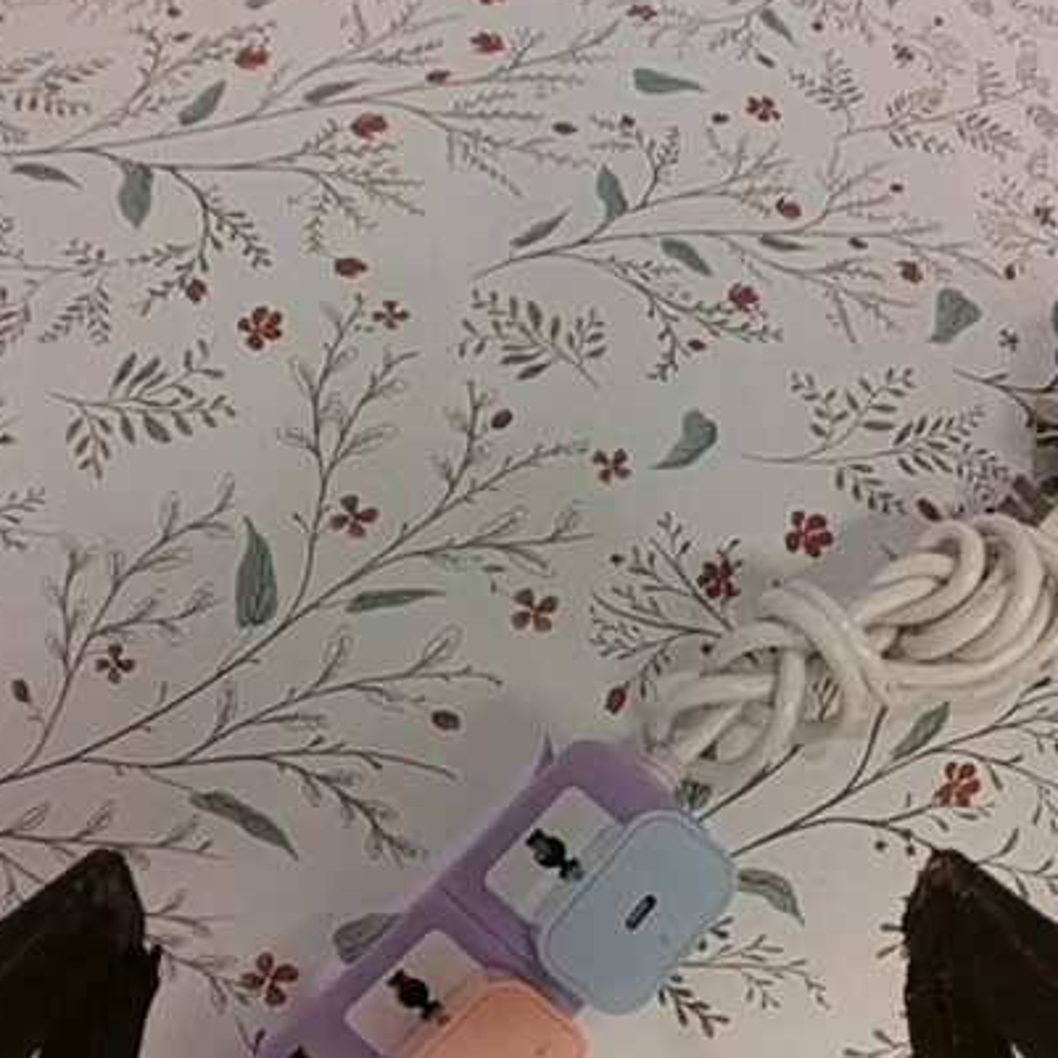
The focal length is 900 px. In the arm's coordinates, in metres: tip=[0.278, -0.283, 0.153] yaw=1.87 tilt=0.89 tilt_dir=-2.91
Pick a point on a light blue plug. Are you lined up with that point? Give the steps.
Light blue plug: at (621, 919)
Spot straight below the gripper: (480, 893)
Error right in the image ≈ 0.027 m
Error up in the image ≈ -0.004 m
Image right, in the arm's axes = (cos(yaw), sin(yaw)) = (cos(1.87), sin(1.87)) = (-0.295, 0.956)
Image up, in the arm's axes = (-sin(yaw), cos(yaw)) = (-0.956, -0.295)
Move = error right × image right + error up × image up = 0.027 × (-0.295, 0.956) + (-0.004) × (-0.956, -0.295) = (-0.004, 0.027) m
New position = tip + move = (0.278, -0.283) + (-0.004, 0.027) = (0.274, -0.256) m
Distance to move = √((-0.004)² + 0.027²) = 0.027 m
Lined up (within 0.02 m)? 0.027 ≥ 0.02, so no
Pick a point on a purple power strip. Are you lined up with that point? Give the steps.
Purple power strip: at (323, 1056)
Spot straight below the gripper: (480, 893)
Error right in the image ≈ -0.038 m
Error up in the image ≈ -0.044 m
Image right, in the arm's axes = (cos(yaw), sin(yaw)) = (cos(1.87), sin(1.87)) = (-0.295, 0.956)
Image up, in the arm's axes = (-sin(yaw), cos(yaw)) = (-0.956, -0.295)
Move = error right × image right + error up × image up = -0.038 × (-0.295, 0.956) + (-0.044) × (-0.956, -0.295) = (0.053, -0.023) m
New position = tip + move = (0.278, -0.283) + (0.053, -0.023) = (0.331, -0.306) m
Distance to move = √(0.053² + (-0.023)²) = 0.058 m
Lined up (within 0.02 m)? 0.058 ≥ 0.02, so no
